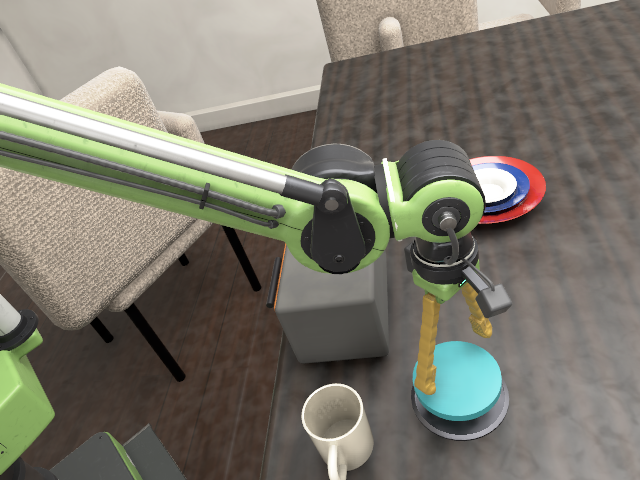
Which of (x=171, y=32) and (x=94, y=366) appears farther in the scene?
(x=171, y=32)

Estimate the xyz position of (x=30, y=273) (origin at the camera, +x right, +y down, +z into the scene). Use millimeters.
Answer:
(-687, 80, 1259)

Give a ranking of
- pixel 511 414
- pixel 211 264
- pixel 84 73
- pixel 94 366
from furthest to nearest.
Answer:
pixel 84 73 → pixel 211 264 → pixel 94 366 → pixel 511 414

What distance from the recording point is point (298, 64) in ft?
9.85

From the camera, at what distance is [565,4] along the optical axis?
5.797 feet

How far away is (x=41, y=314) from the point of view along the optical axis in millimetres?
2287

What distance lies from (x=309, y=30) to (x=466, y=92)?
1812 millimetres

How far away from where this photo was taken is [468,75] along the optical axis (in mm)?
1344

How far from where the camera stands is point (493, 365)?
2.203 ft

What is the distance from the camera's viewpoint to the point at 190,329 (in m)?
1.99

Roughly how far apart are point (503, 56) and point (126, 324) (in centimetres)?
165.3

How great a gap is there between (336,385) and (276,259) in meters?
0.28

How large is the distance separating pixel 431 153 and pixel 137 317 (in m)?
1.33

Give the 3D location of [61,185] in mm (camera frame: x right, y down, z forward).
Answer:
(-616, -130, 1265)

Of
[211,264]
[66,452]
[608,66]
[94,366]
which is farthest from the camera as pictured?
[211,264]

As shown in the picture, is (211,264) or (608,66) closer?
(608,66)

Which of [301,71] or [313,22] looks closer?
[313,22]

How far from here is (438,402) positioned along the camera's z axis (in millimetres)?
652

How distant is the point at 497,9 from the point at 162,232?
2155 mm

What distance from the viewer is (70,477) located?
1360 mm

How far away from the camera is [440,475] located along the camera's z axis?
0.64 metres

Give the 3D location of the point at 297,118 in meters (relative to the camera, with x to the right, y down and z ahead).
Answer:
(-0.129, -0.695, 3.032)

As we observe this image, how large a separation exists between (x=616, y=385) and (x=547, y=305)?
0.15 metres
